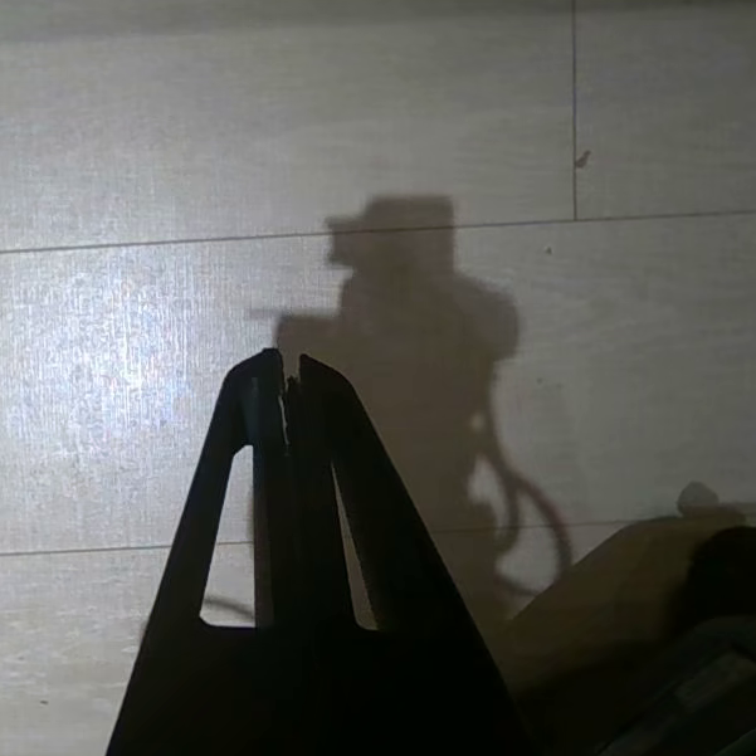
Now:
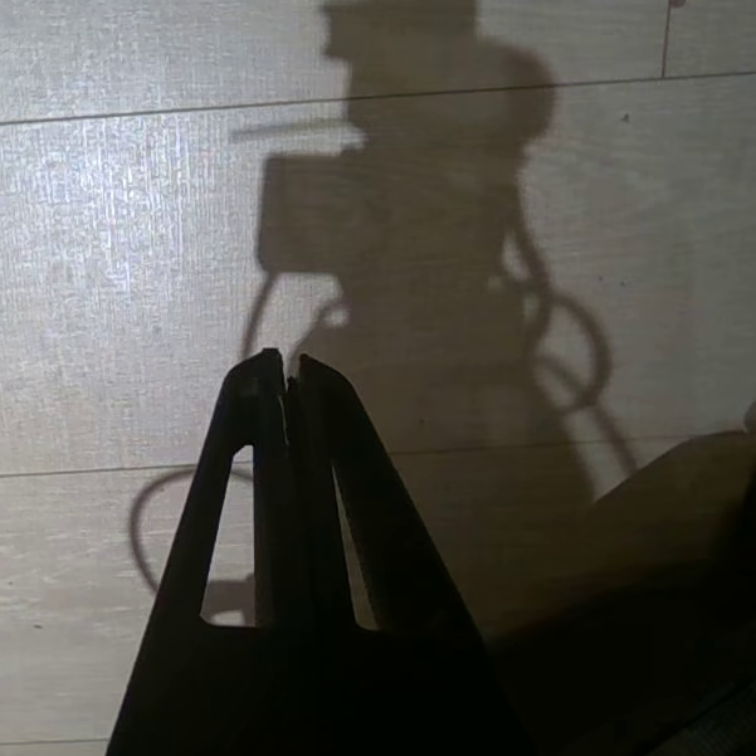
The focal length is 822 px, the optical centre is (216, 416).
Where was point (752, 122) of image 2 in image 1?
[651, 255]
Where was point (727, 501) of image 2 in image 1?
[672, 581]
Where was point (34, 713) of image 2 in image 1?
out of view
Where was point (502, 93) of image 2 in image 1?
[448, 231]
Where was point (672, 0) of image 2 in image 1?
[576, 162]
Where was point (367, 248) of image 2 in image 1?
[342, 354]
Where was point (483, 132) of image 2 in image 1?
[434, 261]
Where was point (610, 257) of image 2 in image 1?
[547, 363]
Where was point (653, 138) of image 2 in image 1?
[572, 267]
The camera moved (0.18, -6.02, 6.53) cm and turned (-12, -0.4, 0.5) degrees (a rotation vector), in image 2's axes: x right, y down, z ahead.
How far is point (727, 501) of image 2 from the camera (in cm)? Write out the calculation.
In image 1: (672, 581)
Lens distortion: small
Without the rotation = (672, 581) rotated by (12, 0.4, -0.5) degrees = (671, 403)
Parallax in y = 403 - 501 = -98 px
Pixels from centre = 403 - 416 = -13 px
Depth = (focal length * move down - pixels from centre * move ahead) / parallax = (822 * (-6.02) - (-13) * 6.53) / (-98) = (-4948.44 - (-84.89)) / (-98) = -4863.55 / (-98) = 49.6 cm
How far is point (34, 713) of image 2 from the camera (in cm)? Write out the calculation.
In image 1: out of view, so can't triangulate
Depth by eye ~ 55.9 cm
